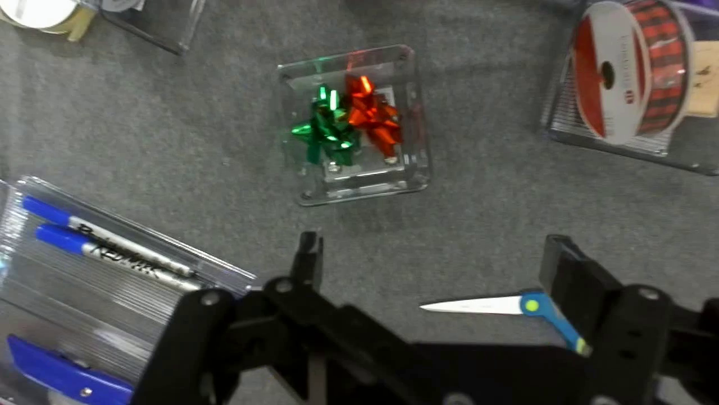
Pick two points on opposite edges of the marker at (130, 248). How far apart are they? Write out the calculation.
Actual size ~ 17.6 cm
Edge pixels: (23, 201), (192, 276)
Size in the image = sqrt((192 - 23)**2 + (276 - 201)**2) = 185 px
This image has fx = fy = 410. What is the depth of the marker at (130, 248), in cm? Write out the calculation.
Depth = focal length * actual size / size in the image = 410 * 17.6 / 185 = 39.0 cm
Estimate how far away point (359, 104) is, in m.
0.304
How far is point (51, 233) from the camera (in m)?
0.368
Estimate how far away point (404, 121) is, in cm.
35.5
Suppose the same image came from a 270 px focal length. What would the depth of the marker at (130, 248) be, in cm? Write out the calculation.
Depth = focal length * actual size / size in the image = 270 * 17.6 / 185 = 25.7 cm
